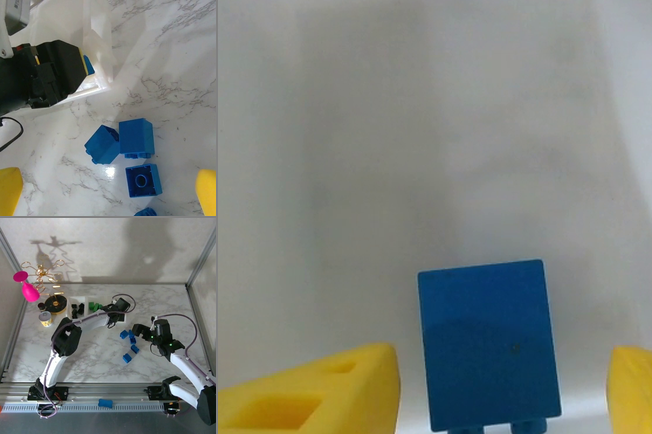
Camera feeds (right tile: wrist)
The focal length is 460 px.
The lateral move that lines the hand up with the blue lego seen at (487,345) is 4 millimetres to the left.
